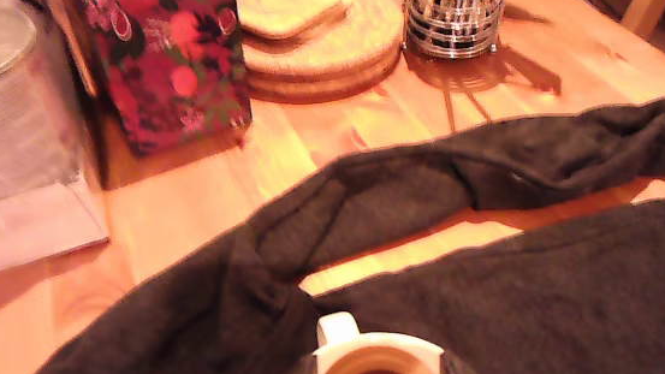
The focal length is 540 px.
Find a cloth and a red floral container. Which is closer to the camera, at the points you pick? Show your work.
Cloth: at (595, 320), depth ≈ 30.4 cm
Red floral container: at (165, 31), depth ≈ 34.3 cm
Compare the depths: 30.4 < 34.3
Closer: cloth
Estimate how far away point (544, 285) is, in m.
0.320
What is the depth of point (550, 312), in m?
0.308
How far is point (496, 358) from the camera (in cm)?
28.7
